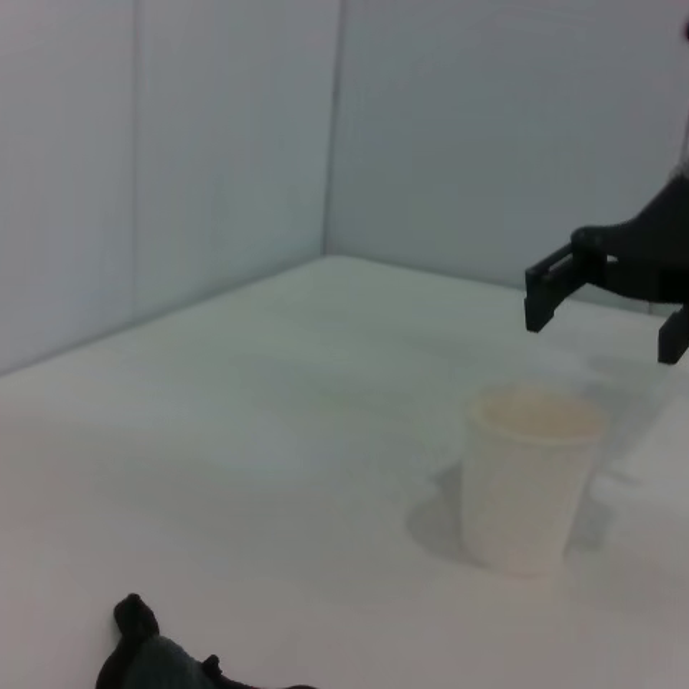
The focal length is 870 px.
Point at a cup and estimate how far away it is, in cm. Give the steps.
Location: (524, 481)
Endpoints: (491, 568), (547, 385)
Size in the image = √((547 − 491)² + (568 − 385)²) = 191 px
Physical size ≈ 10.1 cm
Depth = focal length × physical size / size in the image = 870 × 10.1 / 191 = 46.0 cm
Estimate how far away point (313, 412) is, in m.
0.608
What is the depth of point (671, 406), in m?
0.688
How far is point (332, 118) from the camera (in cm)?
103.4
